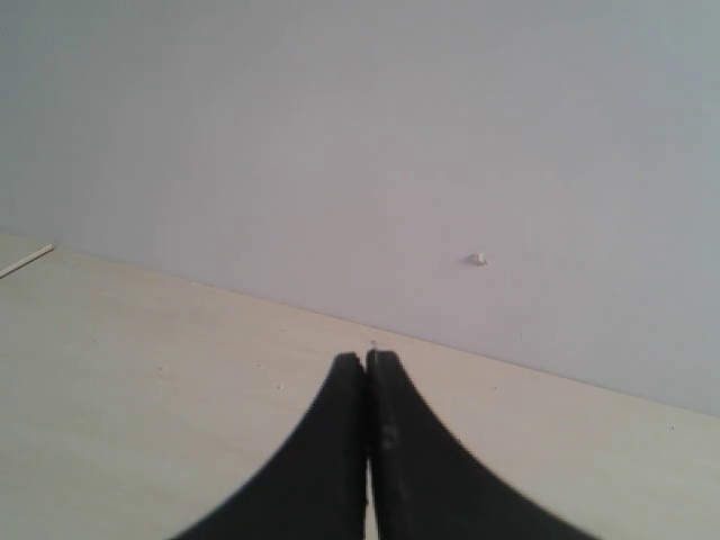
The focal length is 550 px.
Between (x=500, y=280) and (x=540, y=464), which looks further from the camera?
(x=500, y=280)

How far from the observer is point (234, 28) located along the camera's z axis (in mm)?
579

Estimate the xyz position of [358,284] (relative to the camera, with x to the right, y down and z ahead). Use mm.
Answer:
(0, 50, 698)

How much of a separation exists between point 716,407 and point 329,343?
0.50 meters

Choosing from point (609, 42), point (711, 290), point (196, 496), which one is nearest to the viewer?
point (196, 496)

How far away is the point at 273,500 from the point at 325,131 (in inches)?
22.47

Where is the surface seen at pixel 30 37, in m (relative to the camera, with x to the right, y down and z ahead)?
(-0.358, -0.226, 0.612)

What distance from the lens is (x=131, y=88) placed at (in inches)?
24.52

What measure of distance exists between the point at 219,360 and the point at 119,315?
0.13 metres

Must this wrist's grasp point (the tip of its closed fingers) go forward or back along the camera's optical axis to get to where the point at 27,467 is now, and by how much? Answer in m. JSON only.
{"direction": "forward", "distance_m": 0.275}

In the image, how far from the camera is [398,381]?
0.10 metres

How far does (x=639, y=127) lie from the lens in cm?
57.1

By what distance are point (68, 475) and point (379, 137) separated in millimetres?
421

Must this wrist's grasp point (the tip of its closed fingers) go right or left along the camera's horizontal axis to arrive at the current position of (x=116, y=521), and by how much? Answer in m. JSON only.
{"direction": "left", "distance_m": 0.162}

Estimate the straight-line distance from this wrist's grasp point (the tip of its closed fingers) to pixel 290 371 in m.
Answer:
0.49

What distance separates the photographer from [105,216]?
27.66 inches

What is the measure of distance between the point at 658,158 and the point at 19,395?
25.22 inches

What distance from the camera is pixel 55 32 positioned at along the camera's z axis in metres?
0.61

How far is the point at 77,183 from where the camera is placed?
686mm

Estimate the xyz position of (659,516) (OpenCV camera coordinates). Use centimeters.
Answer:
(27.3, 24.7, 50.6)

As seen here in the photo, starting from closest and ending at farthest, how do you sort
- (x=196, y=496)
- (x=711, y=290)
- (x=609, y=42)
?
1. (x=196, y=496)
2. (x=609, y=42)
3. (x=711, y=290)

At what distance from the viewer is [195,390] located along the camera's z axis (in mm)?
523

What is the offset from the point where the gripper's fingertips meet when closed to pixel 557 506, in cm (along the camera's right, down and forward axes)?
(17.2, 19.7, 36.8)

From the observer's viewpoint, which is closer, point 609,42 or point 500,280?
point 609,42

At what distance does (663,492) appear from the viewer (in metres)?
0.55

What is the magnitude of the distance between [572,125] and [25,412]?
566mm

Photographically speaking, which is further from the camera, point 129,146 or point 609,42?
point 129,146
